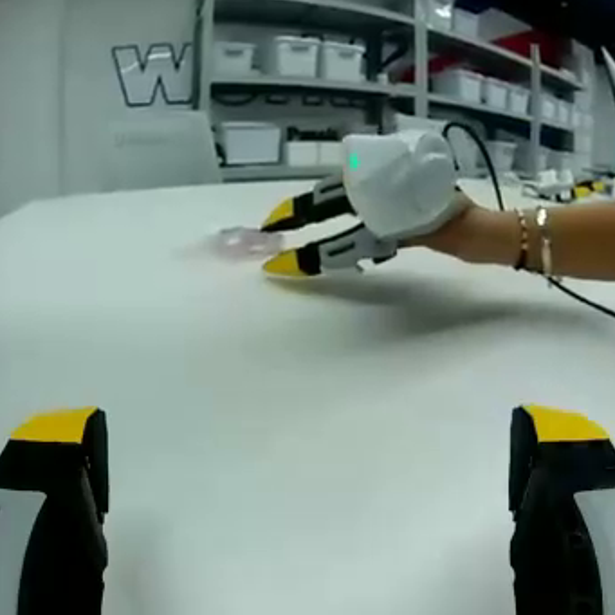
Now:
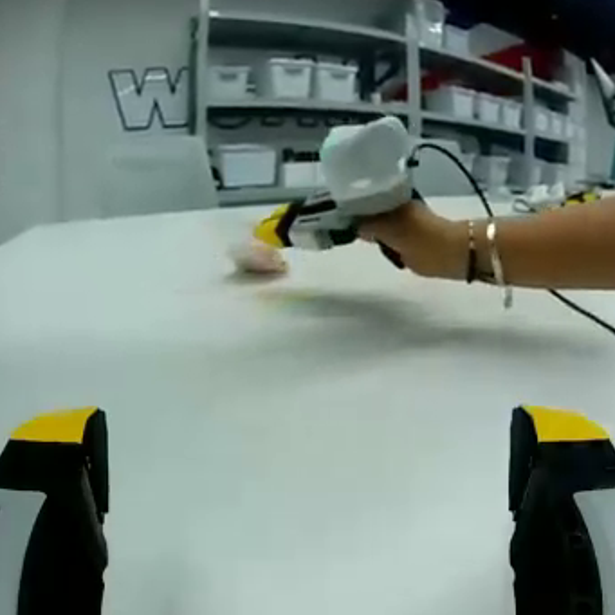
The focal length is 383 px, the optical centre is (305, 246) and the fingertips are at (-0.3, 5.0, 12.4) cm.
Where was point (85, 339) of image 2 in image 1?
[82, 318]
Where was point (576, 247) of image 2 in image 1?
[590, 241]
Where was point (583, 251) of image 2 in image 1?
[597, 244]
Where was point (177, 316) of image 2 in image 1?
[178, 296]
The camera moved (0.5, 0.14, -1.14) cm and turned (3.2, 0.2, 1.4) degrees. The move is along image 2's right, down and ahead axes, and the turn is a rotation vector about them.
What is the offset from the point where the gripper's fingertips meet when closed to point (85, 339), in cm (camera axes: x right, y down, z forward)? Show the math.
Match in image 1: (82, 318)
Lens distortion: too large to triangulate
Estimated depth ≈ 29.4 cm
Right of the camera ≈ -19.7 cm
Down from the camera ≈ 8.4 cm
Offset = (right, down, depth) − fingertips = (-19.7, 8.4, 29.4) − (-0.3, 5.0, 12.4) = (-19.4, 3.4, 17.0) cm
Would the fingertips close on that exact spot? no
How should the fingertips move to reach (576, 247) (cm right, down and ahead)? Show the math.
Match in image 1: (590, 241)
Lens distortion: too large to triangulate
Estimated depth ≈ 24.0 cm
Right of the camera ≈ 20.7 cm
Down from the camera ≈ 0.1 cm
Offset = (right, down, depth) − fingertips = (20.7, 0.1, 24.0) − (-0.3, 5.0, 12.4) = (21.0, -4.9, 11.6) cm
Would the fingertips close on that exact spot? no
